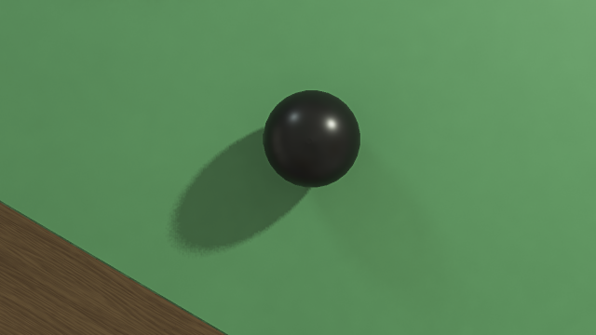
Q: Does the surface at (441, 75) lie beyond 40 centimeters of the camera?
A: no
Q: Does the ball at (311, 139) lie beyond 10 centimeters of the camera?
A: yes
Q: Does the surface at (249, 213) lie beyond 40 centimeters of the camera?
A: no
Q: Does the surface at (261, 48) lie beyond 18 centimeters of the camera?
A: yes
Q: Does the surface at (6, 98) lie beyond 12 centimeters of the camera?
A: yes
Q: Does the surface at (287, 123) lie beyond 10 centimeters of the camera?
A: yes
